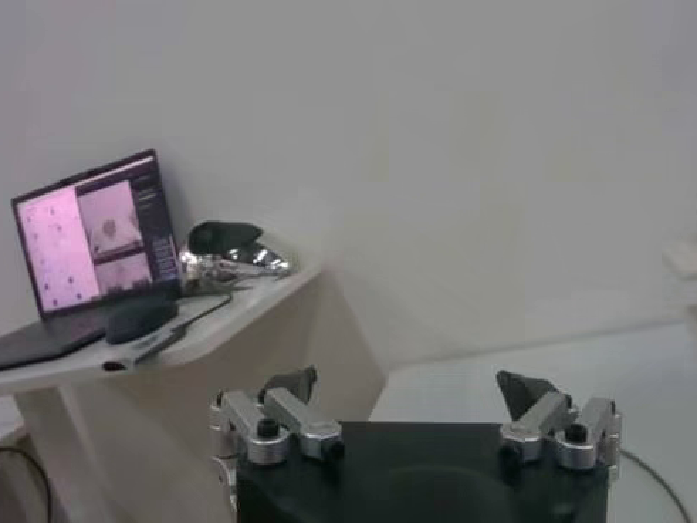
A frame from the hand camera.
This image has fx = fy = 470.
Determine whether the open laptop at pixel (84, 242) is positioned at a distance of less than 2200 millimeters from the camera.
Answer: yep
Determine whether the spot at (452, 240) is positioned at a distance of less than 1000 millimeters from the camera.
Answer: yep
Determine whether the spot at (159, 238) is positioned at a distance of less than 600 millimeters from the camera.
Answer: nope
